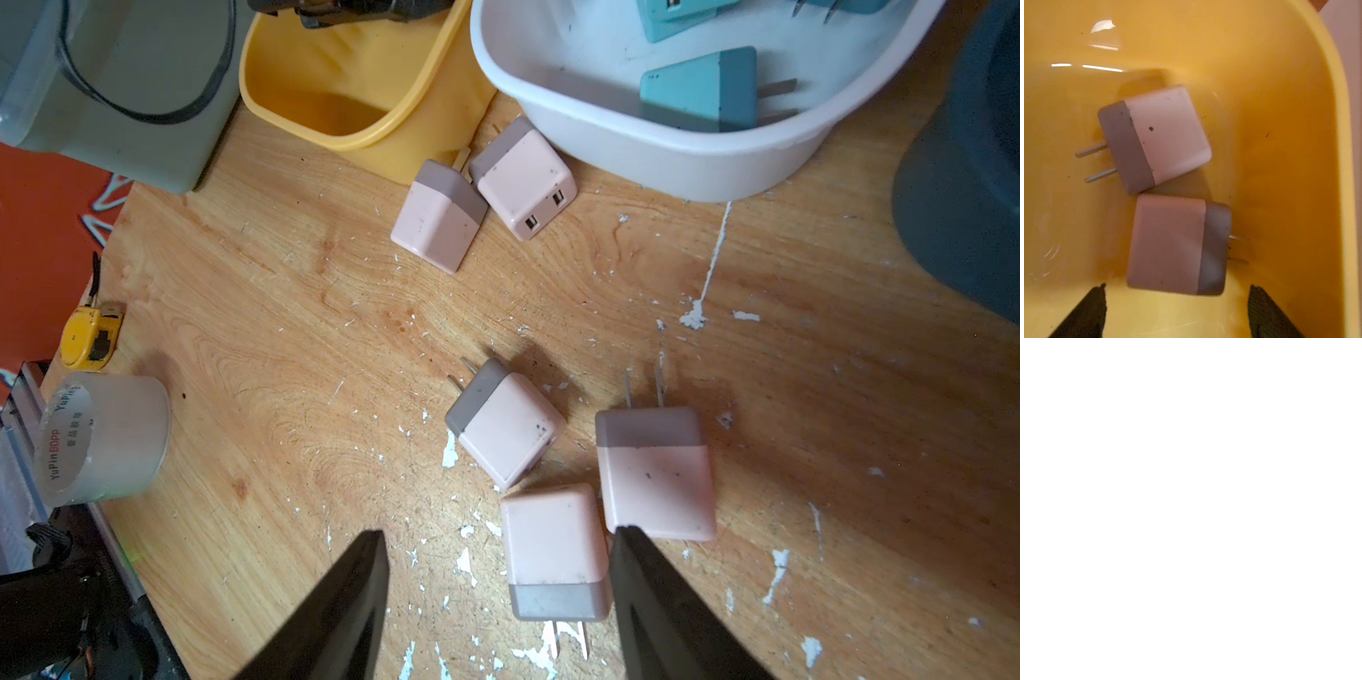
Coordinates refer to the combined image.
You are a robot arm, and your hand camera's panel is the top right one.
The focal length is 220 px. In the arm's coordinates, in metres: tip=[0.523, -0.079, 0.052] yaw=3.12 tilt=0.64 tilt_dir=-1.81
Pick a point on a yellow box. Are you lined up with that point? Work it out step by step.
Yellow box: pixel (1299, 84)
Spot straight below the gripper: (1174, 296)
Error right in the image ≈ 0.047 m
Error up in the image ≈ 0.082 m
Image right, in the arm's axes = (cos(yaw), sin(yaw)) = (cos(3.12), sin(3.12)) = (-1.000, 0.022)
Image up, in the arm's axes = (-sin(yaw), cos(yaw)) = (-0.022, -1.000)
Move = error right · image right + error up · image up = 0.047 · (-1.000, 0.022) + 0.082 · (-0.022, -1.000) = (-0.049, -0.081) m
Target = tip + move = (0.523, -0.079) + (-0.049, -0.081) = (0.474, -0.160) m
Distance to move = √((-0.049)² + (-0.081)²) = 0.095 m
Lined up (within 0.02 m)? 0.095 ≥ 0.02, so no
